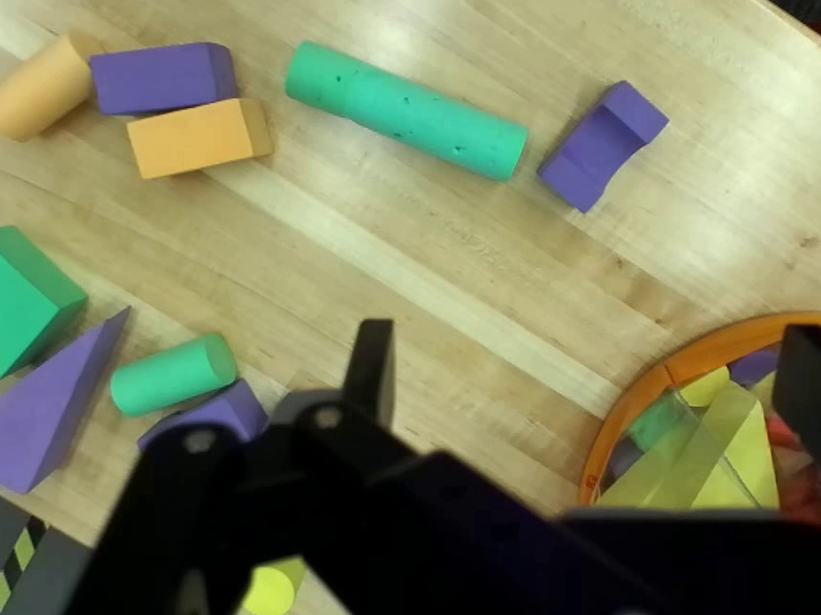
1. Which is greater in size, the green cylinder at x=333, y=83 or the yellow block at x=197, y=137?
I'd go with the green cylinder.
2. How much is the width of the green cylinder at x=333, y=83?
Something like 3.7 cm.
3. How long is the purple block at x=168, y=78?
Around 8.5 cm, longest side.
4. open gripper how much for the purple block at x=168, y=78?
About 3.9 cm across.
5. What's the minimum gripper opening that fits around the yellow block at x=197, y=137?
I'd say 3.8 cm.
6. How far do you reckon the green cylinder at x=333, y=83 is from the purple block at x=168, y=78?
~10.4 cm
